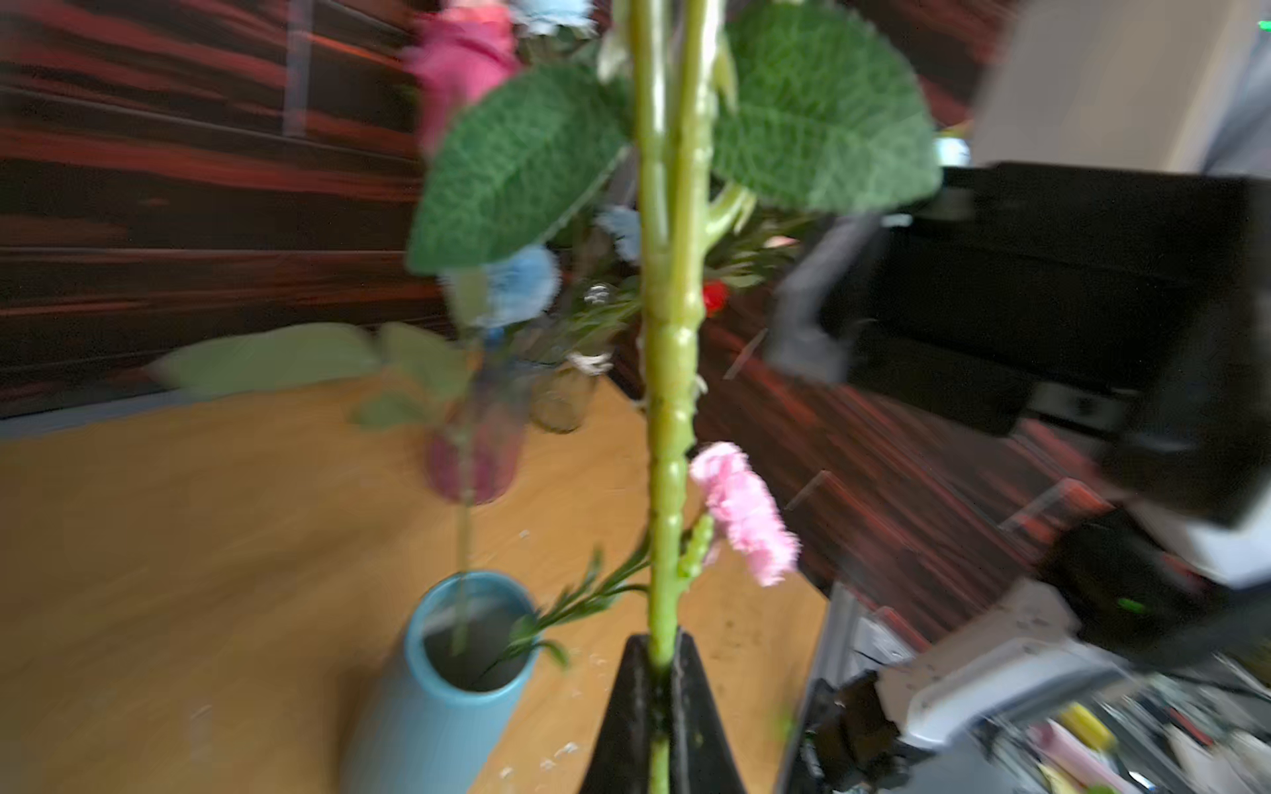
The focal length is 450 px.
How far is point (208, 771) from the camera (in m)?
0.30
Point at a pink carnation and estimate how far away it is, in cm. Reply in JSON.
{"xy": [739, 500], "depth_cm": 21.0}
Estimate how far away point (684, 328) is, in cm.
6.5
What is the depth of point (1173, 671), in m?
0.30
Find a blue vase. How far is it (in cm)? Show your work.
Position in the image: (434, 718)
Opposite edges: (384, 666), (505, 724)
Apparent size = sqrt((505 - 384)^2 + (724 - 666)^2) = 134 px
Real size: about 7.3 cm
Distance = focal length * real size / apparent size = 450 * 7.3 / 134 = 24.5 cm
